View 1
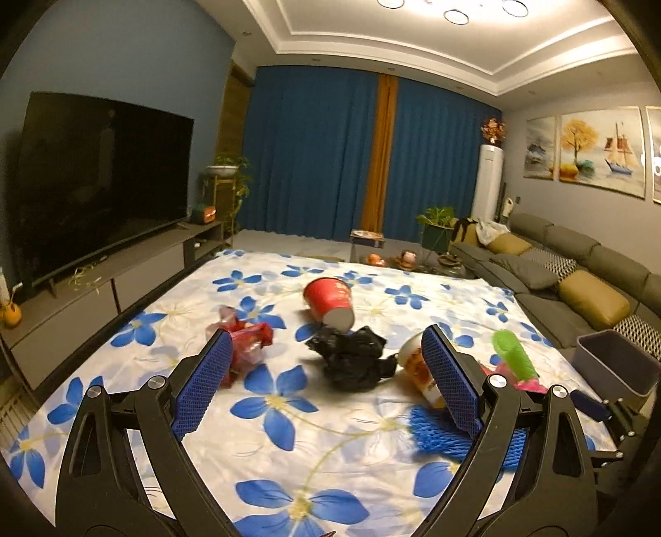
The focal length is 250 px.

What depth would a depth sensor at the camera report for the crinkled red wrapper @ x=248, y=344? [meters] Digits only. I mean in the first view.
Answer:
0.25
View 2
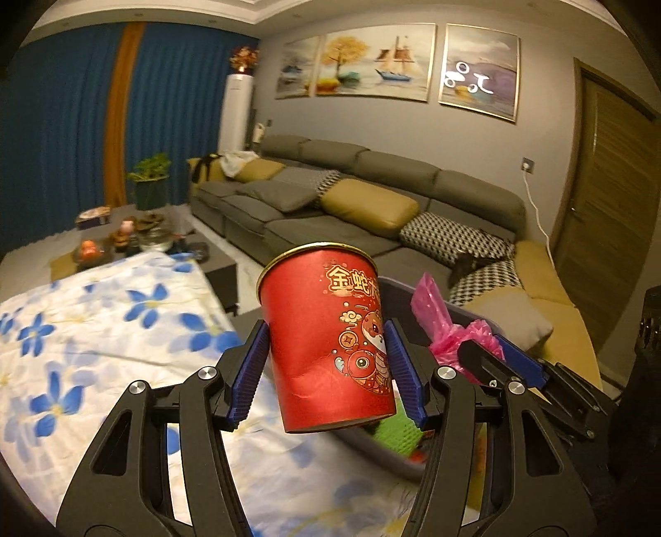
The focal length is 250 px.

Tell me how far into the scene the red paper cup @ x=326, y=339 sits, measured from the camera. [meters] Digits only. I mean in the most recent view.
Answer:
0.10
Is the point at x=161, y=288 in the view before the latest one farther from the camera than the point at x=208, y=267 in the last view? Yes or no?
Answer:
yes
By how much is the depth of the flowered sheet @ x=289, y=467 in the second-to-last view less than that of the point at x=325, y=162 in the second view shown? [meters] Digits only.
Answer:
1.88
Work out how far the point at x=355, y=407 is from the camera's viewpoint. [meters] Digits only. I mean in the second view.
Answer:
0.08
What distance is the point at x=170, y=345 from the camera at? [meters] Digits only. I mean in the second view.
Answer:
0.26
